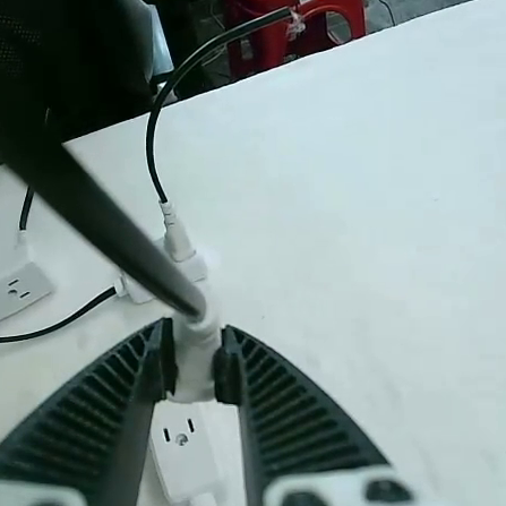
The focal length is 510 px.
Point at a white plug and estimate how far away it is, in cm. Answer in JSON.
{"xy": [189, 472], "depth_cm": 23.2}
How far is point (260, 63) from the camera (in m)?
1.054
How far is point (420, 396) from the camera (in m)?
0.242
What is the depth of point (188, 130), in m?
0.394
